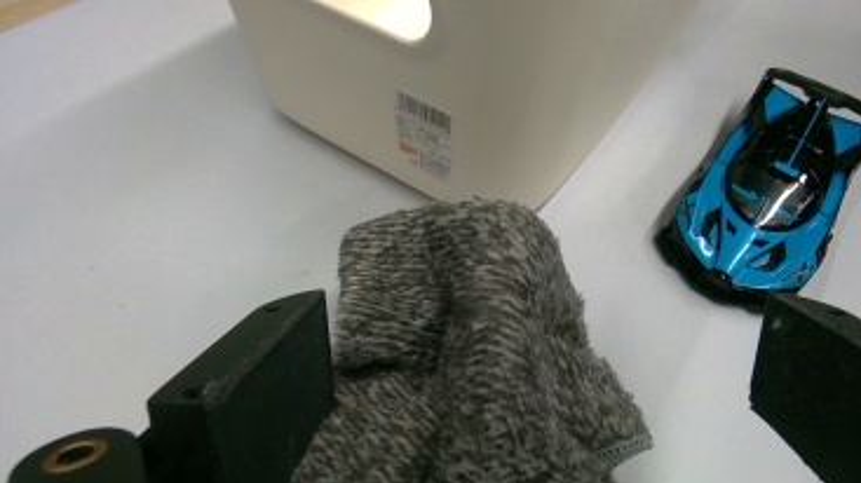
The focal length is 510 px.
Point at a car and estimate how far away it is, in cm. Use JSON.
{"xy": [744, 237], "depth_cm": 22.8}
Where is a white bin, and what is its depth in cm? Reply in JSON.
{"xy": [470, 92], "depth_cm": 17.4}
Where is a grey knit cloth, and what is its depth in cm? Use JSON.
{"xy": [482, 427], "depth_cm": 11.0}
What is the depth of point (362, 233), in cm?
17.1
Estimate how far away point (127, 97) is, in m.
0.27
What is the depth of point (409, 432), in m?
0.13
